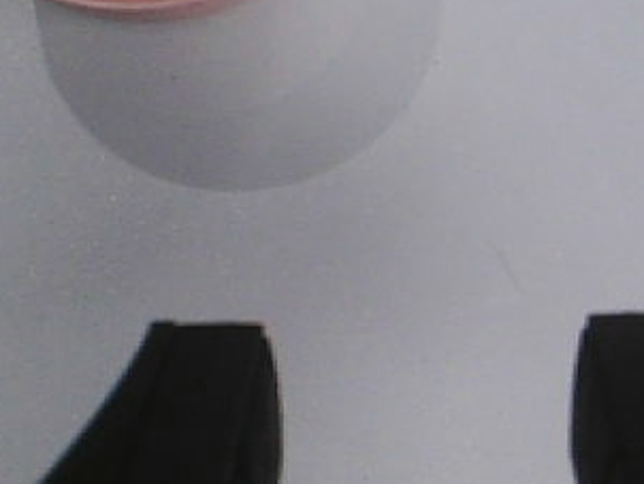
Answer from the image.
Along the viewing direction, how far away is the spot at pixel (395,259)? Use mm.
342 mm.

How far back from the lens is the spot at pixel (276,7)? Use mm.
355 mm.

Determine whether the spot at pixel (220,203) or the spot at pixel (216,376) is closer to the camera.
The spot at pixel (216,376).

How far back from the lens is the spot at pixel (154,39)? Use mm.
355 mm.

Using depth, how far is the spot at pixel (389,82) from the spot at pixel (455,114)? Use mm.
25 mm.

